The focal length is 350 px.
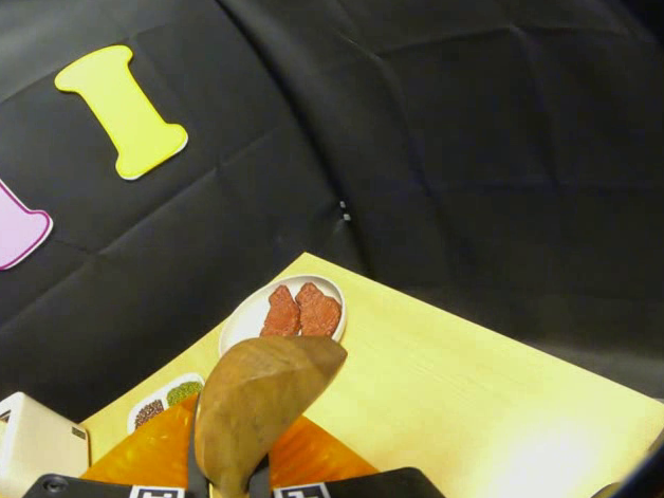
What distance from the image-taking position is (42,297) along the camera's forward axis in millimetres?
441

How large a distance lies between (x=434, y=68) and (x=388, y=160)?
0.28 meters

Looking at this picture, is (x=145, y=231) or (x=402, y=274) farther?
(x=402, y=274)

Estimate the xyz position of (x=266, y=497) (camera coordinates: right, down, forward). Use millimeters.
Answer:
(-10, 73, 65)

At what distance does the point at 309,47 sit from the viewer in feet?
2.16

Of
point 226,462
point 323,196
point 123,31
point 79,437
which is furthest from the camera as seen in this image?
point 323,196

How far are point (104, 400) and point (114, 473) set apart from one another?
693 millimetres

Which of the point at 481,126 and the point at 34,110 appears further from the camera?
the point at 481,126

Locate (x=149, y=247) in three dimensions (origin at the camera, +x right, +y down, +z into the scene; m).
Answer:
(-0.348, -0.002, 0.586)

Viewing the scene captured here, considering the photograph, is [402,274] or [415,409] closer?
[415,409]

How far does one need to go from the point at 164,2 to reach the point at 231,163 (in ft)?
1.64

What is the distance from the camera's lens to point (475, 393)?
30.4 centimetres

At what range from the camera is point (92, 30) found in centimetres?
43.2

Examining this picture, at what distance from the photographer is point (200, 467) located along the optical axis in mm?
74

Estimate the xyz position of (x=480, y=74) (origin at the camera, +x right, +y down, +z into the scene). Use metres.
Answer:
(0.338, -0.380, 0.555)

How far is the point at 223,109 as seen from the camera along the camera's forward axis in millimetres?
663

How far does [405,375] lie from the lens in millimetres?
358

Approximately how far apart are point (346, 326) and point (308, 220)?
45.5cm

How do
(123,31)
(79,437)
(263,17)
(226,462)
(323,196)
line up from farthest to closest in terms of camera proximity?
(323,196) → (263,17) → (123,31) → (79,437) → (226,462)

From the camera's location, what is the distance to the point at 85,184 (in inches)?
19.06

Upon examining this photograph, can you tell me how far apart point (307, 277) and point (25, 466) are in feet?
1.77

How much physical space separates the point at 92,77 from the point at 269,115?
0.42 meters

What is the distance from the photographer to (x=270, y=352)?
82mm
